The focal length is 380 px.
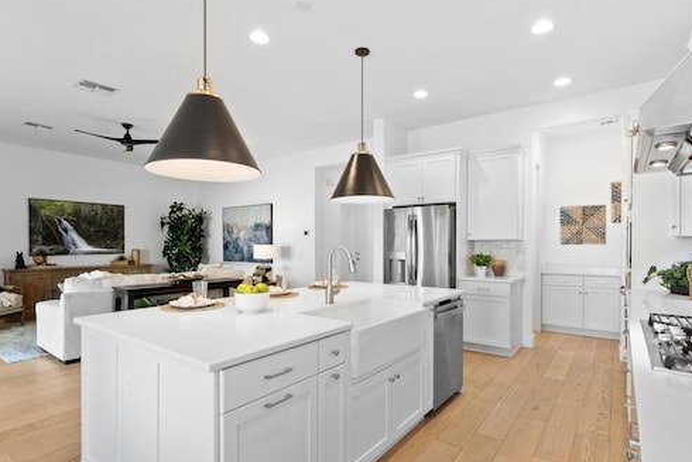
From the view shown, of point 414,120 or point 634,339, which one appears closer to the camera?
point 634,339

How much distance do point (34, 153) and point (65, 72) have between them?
3.91m

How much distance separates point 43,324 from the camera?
172 inches

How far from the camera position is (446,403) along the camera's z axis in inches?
117

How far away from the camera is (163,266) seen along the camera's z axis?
328 inches

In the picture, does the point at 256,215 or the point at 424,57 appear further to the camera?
the point at 256,215

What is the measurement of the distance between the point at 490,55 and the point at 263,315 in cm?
289

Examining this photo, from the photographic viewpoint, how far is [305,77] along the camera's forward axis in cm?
385

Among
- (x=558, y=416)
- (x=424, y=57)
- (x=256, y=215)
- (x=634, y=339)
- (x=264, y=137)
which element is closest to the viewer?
(x=634, y=339)

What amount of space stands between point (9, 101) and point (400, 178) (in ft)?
15.0

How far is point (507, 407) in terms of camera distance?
287cm

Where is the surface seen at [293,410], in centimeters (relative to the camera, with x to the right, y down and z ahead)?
(-22, 75, 157)

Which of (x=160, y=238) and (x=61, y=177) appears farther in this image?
(x=160, y=238)

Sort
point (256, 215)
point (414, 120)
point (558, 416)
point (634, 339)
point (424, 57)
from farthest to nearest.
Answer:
point (256, 215) → point (414, 120) → point (424, 57) → point (558, 416) → point (634, 339)

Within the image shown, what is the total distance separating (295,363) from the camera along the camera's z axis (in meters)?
1.59

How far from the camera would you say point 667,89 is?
1355 mm

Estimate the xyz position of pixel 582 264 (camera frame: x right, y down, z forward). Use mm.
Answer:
(3336, 482, 5223)

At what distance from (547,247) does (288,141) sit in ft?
14.2

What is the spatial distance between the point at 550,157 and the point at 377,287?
3730mm

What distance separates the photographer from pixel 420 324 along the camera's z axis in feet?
8.41

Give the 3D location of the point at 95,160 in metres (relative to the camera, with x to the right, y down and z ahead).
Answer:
(-4.68, -1.31, 7.38)

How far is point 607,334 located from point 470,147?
2.94 metres

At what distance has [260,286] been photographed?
7.46 ft
